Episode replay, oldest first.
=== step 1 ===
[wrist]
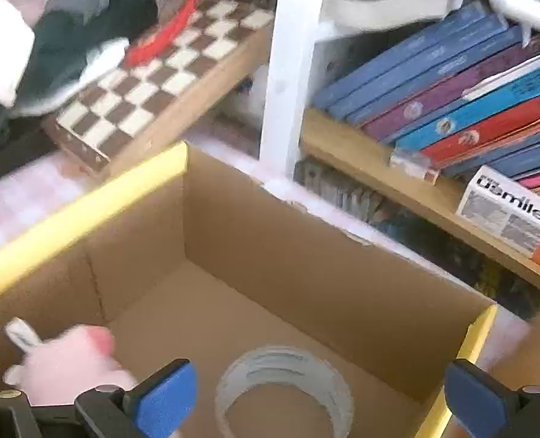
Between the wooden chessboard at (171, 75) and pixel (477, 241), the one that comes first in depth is pixel (477, 241).
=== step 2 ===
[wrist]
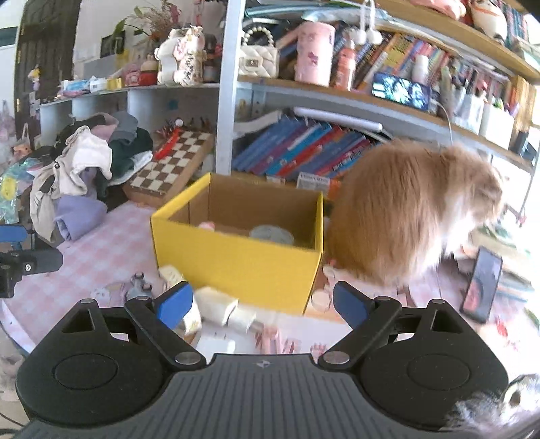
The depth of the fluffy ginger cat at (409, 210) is 36.3 cm.
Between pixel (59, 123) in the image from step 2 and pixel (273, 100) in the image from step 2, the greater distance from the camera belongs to pixel (59, 123) in the image from step 2.
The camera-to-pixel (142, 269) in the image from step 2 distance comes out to 39.9 cm.
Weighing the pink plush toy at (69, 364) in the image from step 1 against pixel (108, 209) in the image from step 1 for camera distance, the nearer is the pink plush toy at (69, 364) in the image from step 1.
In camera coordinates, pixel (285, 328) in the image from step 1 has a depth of 33.8 cm.
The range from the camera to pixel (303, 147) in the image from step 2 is 67.0 cm.
